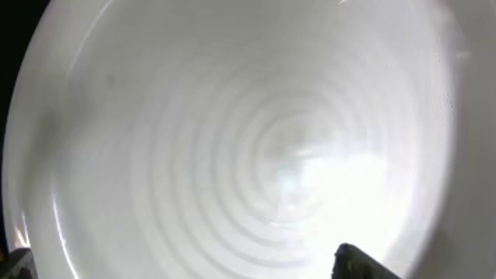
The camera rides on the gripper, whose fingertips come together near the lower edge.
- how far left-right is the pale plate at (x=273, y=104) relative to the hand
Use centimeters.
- I'd say 3.1 cm to the right.
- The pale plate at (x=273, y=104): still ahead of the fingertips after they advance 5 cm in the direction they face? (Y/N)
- Y
